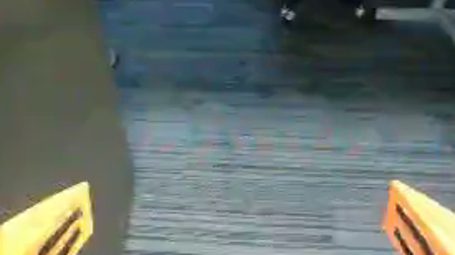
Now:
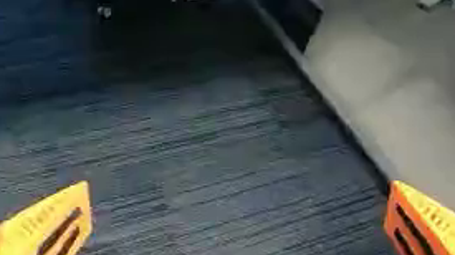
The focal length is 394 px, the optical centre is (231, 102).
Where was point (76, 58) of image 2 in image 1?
[257, 57]
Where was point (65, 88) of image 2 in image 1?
[244, 85]
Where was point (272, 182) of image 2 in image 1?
out of view
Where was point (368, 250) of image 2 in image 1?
out of view
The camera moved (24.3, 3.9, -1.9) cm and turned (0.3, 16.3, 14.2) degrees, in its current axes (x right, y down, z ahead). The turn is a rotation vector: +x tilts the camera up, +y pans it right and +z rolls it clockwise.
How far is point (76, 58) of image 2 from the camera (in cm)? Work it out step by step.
In image 1: (257, 57)
Lens distortion: small
Corrected for the turn = (257, 57) rotated by (-0.3, -16.3, -14.2) degrees = (133, 67)
Disparity in x = 133 - 76 = 57 px
Pixels from centre = 133 - 231 = -98 px
Depth = (focal length * move right - pixels from centre * move ahead) / disparity = (394 * 24.3 - (-98) * (-1.9)) / 57 = (9574.2 - 186.2) / 57 = 9388 / 57 = 164.7 cm
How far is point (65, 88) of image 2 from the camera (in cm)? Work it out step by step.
In image 1: (244, 85)
Lens distortion: small
Corrected for the turn = (244, 85) rotated by (-0.3, -16.3, -14.2) degrees = (126, 98)
Disparity in x = 126 - 65 = 61 px
Pixels from centre = 126 - 231 = -105 px
Depth = (focal length * move right - pixels from centre * move ahead) / disparity = (394 * 24.3 - (-105) * (-1.9)) / 61 = (9574.2 - 199.5) / 61 = 9374.7 / 61 = 153.7 cm
